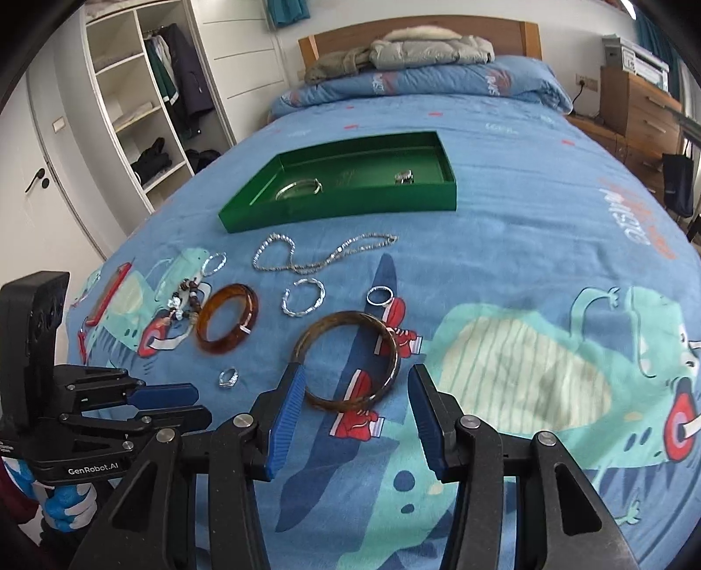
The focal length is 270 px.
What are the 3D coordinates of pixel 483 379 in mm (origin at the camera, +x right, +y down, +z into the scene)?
(80, 51, 152)

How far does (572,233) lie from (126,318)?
0.592m

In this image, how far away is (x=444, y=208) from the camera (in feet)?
0.877

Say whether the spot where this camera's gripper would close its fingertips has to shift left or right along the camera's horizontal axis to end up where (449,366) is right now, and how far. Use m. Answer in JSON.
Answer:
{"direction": "right", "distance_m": 0.058}

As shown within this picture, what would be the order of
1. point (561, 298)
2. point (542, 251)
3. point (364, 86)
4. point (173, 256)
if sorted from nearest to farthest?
point (561, 298)
point (542, 251)
point (173, 256)
point (364, 86)

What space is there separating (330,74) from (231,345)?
1434 millimetres

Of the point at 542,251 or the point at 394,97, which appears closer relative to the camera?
the point at 542,251

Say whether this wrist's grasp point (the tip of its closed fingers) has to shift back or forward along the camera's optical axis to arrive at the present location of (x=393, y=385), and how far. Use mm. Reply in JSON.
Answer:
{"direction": "forward", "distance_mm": 36}

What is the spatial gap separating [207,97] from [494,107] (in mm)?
1464

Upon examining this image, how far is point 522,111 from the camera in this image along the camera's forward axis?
2.171 ft

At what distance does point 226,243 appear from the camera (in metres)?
0.329

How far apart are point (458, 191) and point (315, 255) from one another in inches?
7.48

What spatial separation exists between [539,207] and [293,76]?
213.8cm

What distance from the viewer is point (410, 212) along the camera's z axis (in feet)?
0.908

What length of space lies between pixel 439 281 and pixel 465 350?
0.064m

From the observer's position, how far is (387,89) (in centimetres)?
99.0

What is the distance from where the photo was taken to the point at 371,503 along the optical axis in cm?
12.0

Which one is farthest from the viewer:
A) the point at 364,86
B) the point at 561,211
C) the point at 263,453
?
the point at 364,86

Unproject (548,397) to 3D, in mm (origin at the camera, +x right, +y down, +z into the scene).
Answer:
(123, 63, 133)

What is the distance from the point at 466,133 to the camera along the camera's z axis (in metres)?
0.468

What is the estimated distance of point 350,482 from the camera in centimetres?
12.6

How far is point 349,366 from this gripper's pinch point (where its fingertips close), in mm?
53

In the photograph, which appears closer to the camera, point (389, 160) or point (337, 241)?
point (337, 241)

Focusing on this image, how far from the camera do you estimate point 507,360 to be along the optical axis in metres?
0.155

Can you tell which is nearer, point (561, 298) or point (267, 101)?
point (561, 298)

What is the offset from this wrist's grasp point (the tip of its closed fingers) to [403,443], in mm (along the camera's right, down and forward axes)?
(26, 47, 10)

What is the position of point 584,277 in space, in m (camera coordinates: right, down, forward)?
(0.201, -0.019, 0.175)
